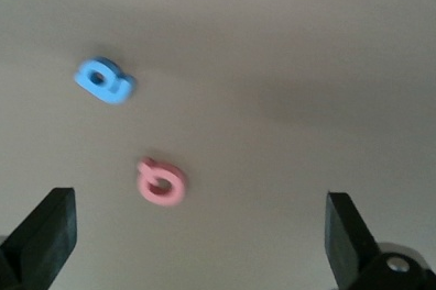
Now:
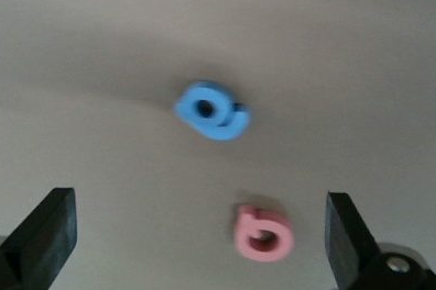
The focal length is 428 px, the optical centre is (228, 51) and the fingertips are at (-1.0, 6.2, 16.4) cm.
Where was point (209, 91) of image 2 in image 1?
[100, 65]
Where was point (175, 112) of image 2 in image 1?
[76, 80]
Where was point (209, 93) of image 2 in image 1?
[100, 67]
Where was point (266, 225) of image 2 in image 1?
[161, 174]
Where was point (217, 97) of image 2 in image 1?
[106, 69]
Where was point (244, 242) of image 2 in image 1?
[145, 188]
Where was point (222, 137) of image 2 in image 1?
[113, 101]
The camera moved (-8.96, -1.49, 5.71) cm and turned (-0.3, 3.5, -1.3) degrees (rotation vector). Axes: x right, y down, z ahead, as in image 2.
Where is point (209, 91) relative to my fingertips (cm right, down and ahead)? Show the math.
Same point in image 1: (100, 65)
Lens distortion: small
Without the rotation = (100, 65) rotated by (0.3, -3.5, 1.3) degrees = (71, 60)
Disparity in x = 71 - 209 = -138 px
Pixels from centre = 71 - 228 = -157 px
Depth = (focal length · move right - pixels from centre · move ahead) / disparity = (428 · (-8.96) - (-157) · 5.71) / (-138) = (-3834.88 - (-896.47)) / (-138) = -2938.41 / (-138) = 21.3 cm
Right of the camera = (x - centre x) · depth / focal length = (209 - 228) · 21.3 / 428 = -0.9 cm
Down from the camera = (y - centre y) · depth / focal length = (91 - 51) · 21.3 / 428 = 2.0 cm
Offset = (right, down, depth) - fingertips = (-0.9, 2.0, 21.3) - (-1.0, 6.2, 16.4) = (0.1, -4.2, 4.9) cm
Between the fingers? no
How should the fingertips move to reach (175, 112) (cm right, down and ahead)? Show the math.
Same point in image 1: (76, 80)
Lens distortion: small
Without the rotation = (76, 80) rotated by (0.3, -3.5, 1.3) degrees = (45, 75)
Disparity in x = 45 - 175 = -130 px
Pixels from centre = 45 - 228 = -183 px
Depth = (focal length · move right - pixels from centre · move ahead) / disparity = (428 · (-8.96) - (-183) · 5.71) / (-130) = (-3834.88 - (-1044.93)) / (-130) = -2789.95 / (-130) = 21.5 cm
Right of the camera = (x - centre x) · depth / focal length = (175 - 228) · 21.5 / 428 = -2.7 cm
Down from the camera = (y - centre y) · depth / focal length = (112 - 51) · 21.5 / 428 = 3.1 cm
Offset = (right, down, depth) - fingertips = (-2.7, 3.1, 21.5) - (-1.0, 6.2, 16.4) = (-1.7, -3.1, 5.1) cm
Between the fingers? no
